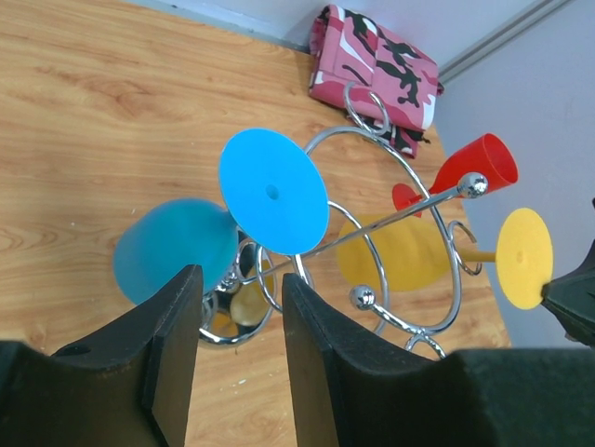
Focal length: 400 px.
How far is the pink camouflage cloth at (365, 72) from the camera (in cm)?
69.2
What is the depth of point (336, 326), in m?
0.09
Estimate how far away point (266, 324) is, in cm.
45.9
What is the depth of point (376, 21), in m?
0.70
